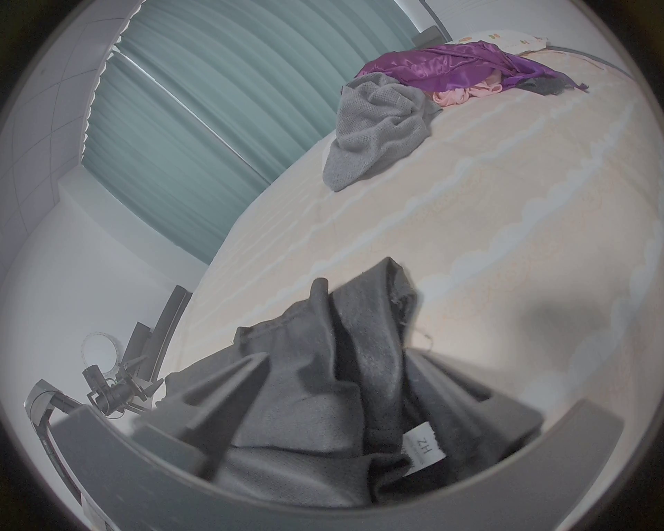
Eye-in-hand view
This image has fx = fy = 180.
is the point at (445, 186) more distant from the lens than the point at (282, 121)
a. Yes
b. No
b.
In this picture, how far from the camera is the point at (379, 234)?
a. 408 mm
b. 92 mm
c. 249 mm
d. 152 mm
d.
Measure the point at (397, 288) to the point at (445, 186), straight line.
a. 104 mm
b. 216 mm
a.
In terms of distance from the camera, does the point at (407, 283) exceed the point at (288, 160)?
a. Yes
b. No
b.
